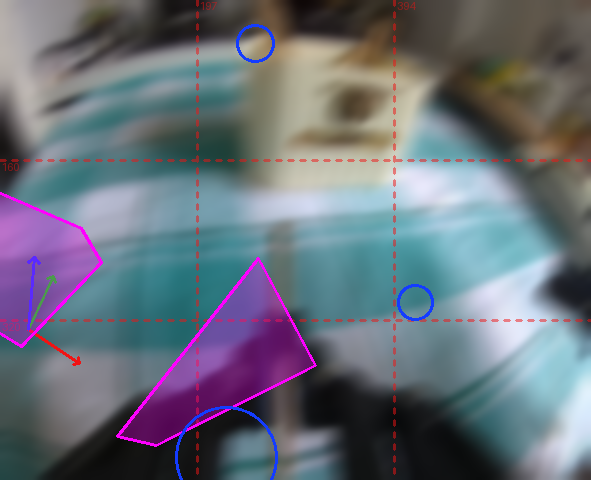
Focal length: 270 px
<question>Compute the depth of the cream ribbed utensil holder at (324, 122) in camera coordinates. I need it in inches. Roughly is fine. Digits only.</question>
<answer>8</answer>
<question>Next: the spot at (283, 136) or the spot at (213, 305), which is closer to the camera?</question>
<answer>spot at (213, 305)</answer>
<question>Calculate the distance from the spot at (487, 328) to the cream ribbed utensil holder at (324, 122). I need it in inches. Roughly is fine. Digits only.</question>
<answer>9</answer>
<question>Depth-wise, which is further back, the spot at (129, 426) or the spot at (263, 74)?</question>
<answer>spot at (263, 74)</answer>
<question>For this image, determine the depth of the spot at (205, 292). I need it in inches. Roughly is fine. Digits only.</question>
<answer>7</answer>
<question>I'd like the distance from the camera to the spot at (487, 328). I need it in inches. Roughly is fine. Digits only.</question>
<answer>7</answer>
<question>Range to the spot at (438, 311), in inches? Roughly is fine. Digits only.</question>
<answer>8</answer>
